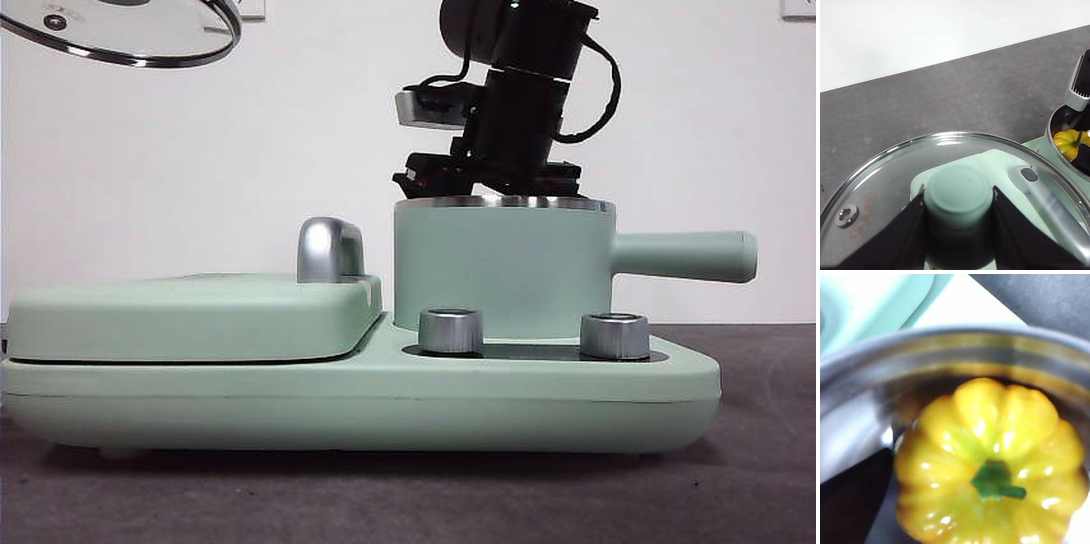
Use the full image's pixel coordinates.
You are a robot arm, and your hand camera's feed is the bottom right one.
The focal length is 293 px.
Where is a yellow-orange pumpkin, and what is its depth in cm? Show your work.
Position in the image: (990, 459)
Opposite edges: (895, 461), (1082, 461)
Size in pixels = 1082 − 895 = 187 px
True size ≈ 6.7 cm
Depth = focal length × true size / size in pixels = 293 × 6.7 / 187 = 10.5 cm
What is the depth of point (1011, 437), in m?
0.101
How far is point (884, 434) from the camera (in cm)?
12.5
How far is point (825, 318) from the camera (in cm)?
11.5
